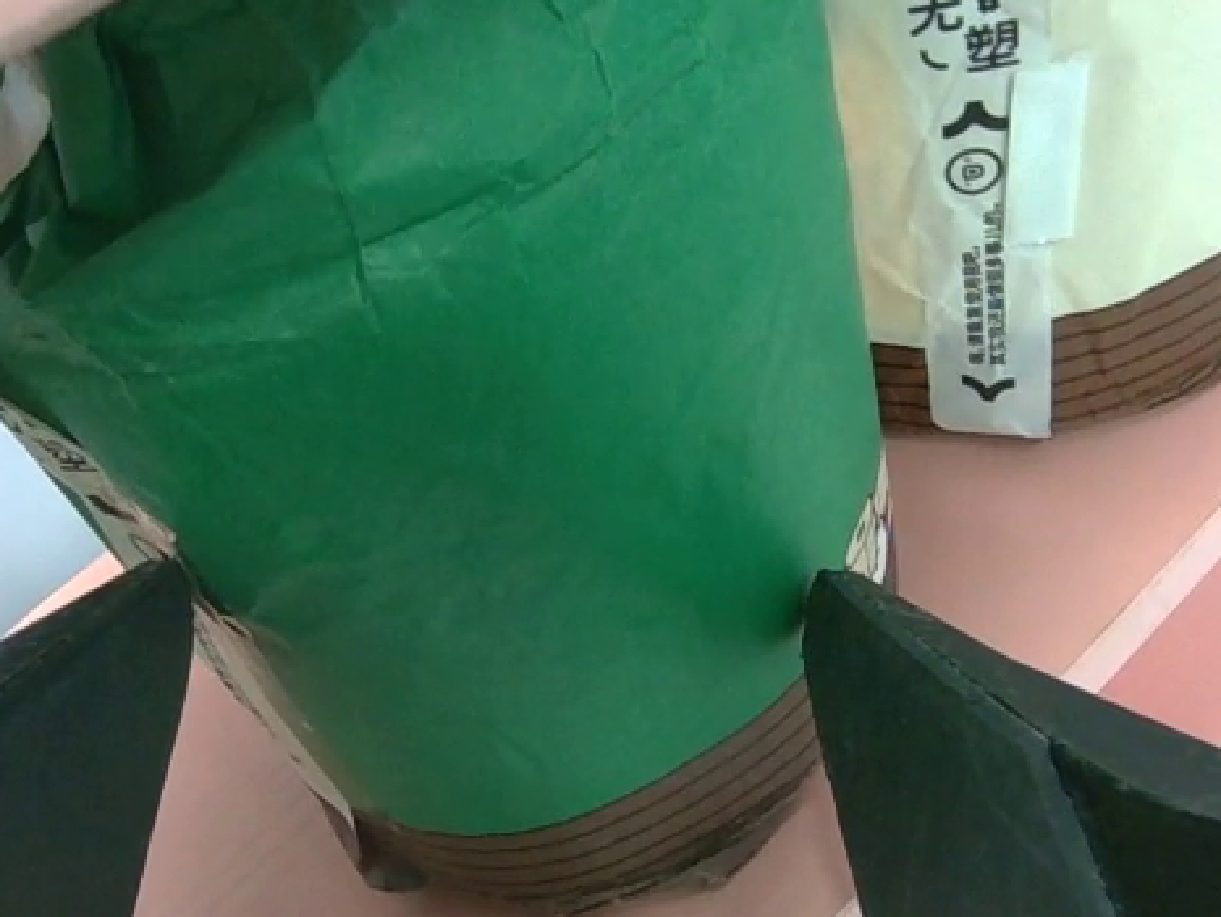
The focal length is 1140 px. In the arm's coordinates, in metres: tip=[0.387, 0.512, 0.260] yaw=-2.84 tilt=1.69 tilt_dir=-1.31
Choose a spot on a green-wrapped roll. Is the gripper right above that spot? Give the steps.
Green-wrapped roll: pixel (467, 352)
Spot straight below the gripper: (497, 593)
Gap right in the picture ≈ 0.013 m (measured parallel to the ground, though from here the point appears left of the landing spot)
Gap up in the picture ≈ -0.015 m (measured parallel to the ground, though from here the point appears above the landing spot)
Picture right, in the arm's axes = (cos(yaw), sin(yaw)) = (cos(-2.84), sin(-2.84)) = (-0.955, -0.297)
Picture up, in the arm's axes = (-sin(yaw), cos(yaw)) = (0.297, -0.955)
Move = gap right × picture right + gap up × picture up = 0.013 × (-0.955, -0.297) + (-0.015) × (0.297, -0.955) = (-0.017, 0.010) m
New position = tip + move = (0.387, 0.512) + (-0.017, 0.010) = (0.370, 0.522) m
Distance to move = √((-0.017)² + 0.010²) = 0.01972 m
Lined up (within 0.02 m)? 0.01972 < 0.02, so yes
